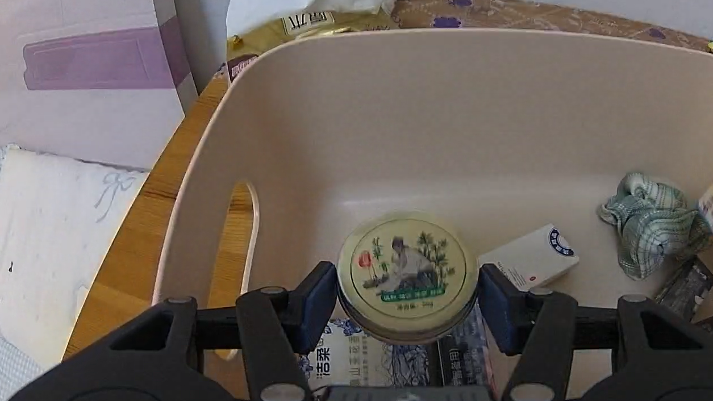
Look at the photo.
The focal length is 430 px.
### What would you say the width of the round yellow balm tin is?
1.8 inches

### Pick the farther one: the beige plastic bin or the pink headboard.
The pink headboard

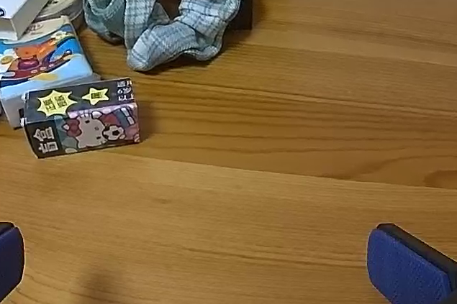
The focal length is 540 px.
### What would you say the width of the small black Hello Kitty box is?
1.2 inches

### Pick the farther one: the green checked scrunchie or the small black Hello Kitty box.
The green checked scrunchie

